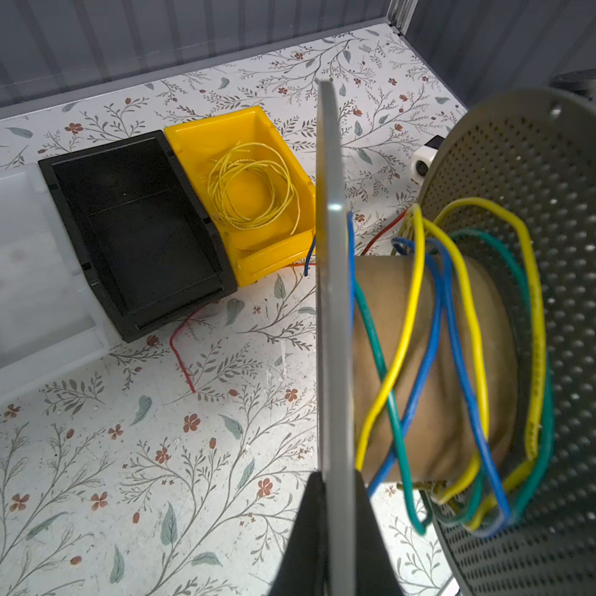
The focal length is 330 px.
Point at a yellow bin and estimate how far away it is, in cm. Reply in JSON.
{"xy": [201, 147], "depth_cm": 40.1}
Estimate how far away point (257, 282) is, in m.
0.414
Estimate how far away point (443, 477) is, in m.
0.102
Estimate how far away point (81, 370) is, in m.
0.337
